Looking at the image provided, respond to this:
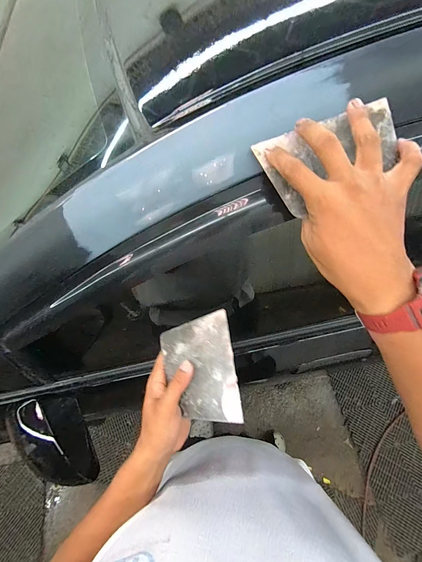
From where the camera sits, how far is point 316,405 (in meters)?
1.389

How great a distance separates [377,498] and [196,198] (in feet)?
5.180

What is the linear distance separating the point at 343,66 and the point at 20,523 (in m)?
1.975

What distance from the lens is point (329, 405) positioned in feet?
4.536

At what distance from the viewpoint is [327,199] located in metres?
0.246

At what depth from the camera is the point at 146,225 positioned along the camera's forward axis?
0.354m

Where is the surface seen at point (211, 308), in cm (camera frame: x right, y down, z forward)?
(0.4, 8.3, 80.1)

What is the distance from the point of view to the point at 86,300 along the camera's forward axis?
719mm

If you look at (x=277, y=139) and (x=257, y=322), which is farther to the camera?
(x=257, y=322)

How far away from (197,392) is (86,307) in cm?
47.4

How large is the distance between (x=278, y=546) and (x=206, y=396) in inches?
6.50

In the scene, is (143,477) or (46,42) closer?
(143,477)

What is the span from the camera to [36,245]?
39.5 centimetres

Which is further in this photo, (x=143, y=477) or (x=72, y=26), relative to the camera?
(x=72, y=26)

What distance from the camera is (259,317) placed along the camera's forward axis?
95.9 centimetres

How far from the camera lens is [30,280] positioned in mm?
391

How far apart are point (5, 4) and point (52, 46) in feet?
0.472

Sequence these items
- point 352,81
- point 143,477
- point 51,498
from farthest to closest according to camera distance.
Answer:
point 51,498 → point 143,477 → point 352,81

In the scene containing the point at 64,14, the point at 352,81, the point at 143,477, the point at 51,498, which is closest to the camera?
the point at 352,81

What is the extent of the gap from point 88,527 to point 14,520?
1.465m

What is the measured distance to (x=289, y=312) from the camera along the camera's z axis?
93.0cm

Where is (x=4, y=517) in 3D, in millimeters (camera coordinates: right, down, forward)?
(-969, 1120, 1284)

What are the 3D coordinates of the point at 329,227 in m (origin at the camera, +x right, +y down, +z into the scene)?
(0.109, -0.048, 0.248)
